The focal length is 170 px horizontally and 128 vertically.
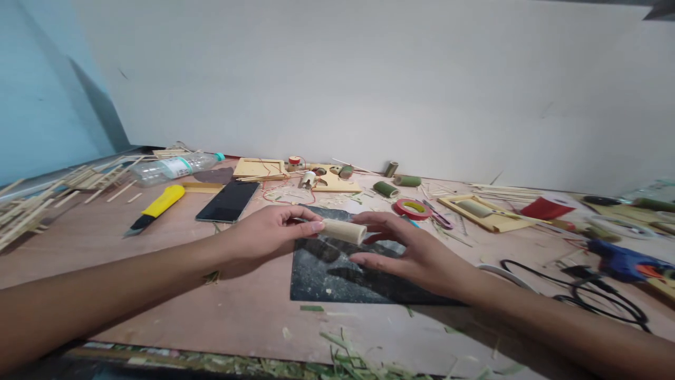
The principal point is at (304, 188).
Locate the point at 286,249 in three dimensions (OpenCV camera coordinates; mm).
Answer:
(-28, 125, 259)

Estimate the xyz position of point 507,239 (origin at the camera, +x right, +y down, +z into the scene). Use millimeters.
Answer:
(394, 134, 325)

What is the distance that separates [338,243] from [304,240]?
5.7 cm

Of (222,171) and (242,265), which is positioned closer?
(242,265)

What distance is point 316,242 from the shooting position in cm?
27.5

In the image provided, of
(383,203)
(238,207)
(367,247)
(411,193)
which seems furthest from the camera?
(411,193)

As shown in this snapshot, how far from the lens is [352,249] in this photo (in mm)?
267

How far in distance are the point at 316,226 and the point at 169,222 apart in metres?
0.260

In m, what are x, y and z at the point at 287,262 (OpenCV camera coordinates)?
(-0.025, 0.142, 0.241)

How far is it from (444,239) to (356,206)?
173 millimetres

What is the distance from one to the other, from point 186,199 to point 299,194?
242 mm

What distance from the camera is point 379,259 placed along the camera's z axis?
0.193m

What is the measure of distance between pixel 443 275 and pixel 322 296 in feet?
0.446

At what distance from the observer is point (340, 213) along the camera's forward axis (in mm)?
345

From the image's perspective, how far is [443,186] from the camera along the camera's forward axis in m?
0.509

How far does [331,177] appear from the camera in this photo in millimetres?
474

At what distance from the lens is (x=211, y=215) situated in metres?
0.304

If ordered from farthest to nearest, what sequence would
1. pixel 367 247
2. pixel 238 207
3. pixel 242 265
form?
pixel 238 207 > pixel 367 247 > pixel 242 265

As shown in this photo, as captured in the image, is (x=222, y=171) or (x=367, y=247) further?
(x=222, y=171)

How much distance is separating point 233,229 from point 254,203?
0.563 feet

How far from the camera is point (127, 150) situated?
0.565 metres

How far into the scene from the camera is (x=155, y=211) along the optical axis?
298 millimetres
